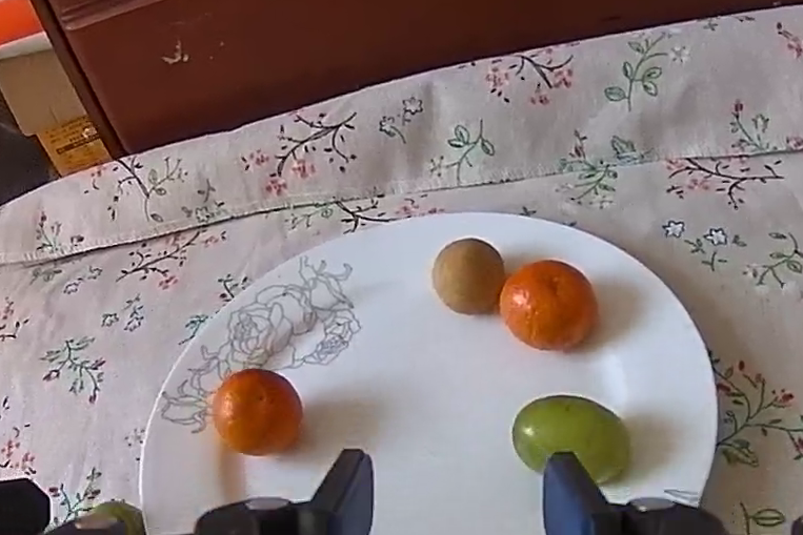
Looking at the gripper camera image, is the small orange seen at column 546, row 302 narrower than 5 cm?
Yes.
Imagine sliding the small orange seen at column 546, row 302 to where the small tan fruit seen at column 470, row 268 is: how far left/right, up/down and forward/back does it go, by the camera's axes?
Left by 2.6 cm, up by 1.2 cm, forward by 2.5 cm.
